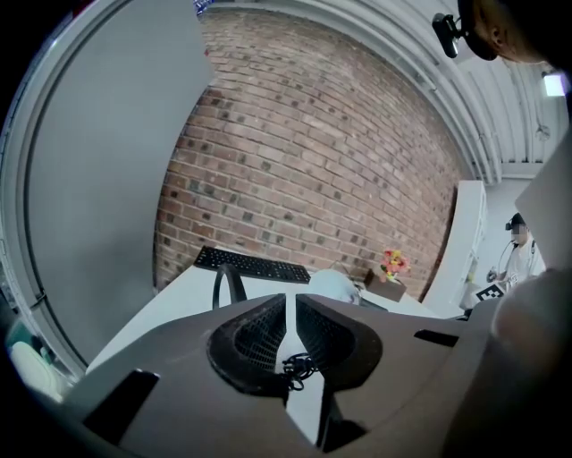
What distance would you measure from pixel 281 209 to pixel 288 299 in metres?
0.36

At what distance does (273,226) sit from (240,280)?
17.71 inches

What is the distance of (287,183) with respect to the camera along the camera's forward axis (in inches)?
22.72

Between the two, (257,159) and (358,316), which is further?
(257,159)

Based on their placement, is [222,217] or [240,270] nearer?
[240,270]

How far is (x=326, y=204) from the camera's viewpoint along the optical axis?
624mm

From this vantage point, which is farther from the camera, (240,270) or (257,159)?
(257,159)

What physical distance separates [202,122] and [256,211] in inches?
19.48

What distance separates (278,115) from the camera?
1.682ft

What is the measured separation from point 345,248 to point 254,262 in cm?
47.2

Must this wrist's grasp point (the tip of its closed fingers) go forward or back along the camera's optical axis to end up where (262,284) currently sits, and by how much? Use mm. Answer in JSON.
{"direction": "forward", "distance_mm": 308}

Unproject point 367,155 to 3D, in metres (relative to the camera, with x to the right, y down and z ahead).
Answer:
(0.420, -0.394, 0.616)

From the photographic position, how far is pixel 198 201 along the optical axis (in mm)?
522

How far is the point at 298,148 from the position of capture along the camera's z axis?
1.824ft

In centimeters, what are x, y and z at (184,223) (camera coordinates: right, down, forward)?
(-47.4, -2.4, 52.4)

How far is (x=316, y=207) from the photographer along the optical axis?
2.031 ft

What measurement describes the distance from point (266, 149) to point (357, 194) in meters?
0.49

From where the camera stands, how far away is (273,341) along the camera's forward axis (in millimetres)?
82

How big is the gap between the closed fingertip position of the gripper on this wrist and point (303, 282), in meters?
0.43

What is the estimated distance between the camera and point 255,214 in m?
0.58

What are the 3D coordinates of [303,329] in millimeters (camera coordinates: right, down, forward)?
(12, 83, 96)

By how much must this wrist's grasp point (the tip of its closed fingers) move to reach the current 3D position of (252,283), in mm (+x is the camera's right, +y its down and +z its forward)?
(-125, 120, 294)

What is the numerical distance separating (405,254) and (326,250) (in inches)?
26.02

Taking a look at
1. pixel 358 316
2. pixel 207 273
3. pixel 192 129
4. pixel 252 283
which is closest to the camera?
pixel 358 316

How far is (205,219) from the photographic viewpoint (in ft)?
1.77

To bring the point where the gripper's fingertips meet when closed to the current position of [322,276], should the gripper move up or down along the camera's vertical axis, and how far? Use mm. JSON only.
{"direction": "down", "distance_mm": 85}

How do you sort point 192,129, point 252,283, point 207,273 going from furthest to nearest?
point 192,129 → point 252,283 → point 207,273
